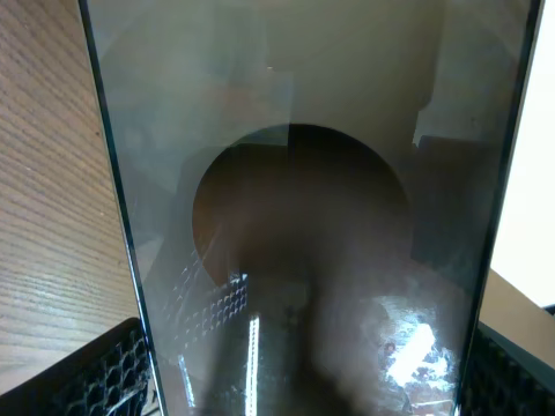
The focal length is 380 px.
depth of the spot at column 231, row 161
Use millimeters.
76 mm.

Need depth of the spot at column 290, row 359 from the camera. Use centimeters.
9.1 cm.

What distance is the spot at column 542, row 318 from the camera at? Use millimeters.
797 mm.

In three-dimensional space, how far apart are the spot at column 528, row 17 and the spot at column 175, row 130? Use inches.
2.6 in.

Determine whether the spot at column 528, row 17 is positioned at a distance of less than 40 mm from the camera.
No.

